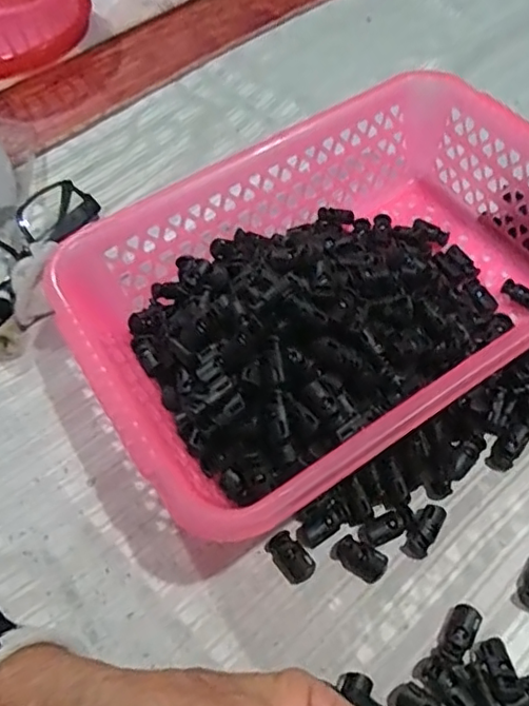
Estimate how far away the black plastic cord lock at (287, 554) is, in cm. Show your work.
Endpoints: (274, 535), (307, 579)
Real size ≈ 2.9 cm
Apparent size = √((307 - 274)² + (579 - 535)²) = 55 px
Focal length ≈ 610 px
Distance from the camera = focal length · real size / apparent size = 610 · 2.9 / 55 = 32.2 cm
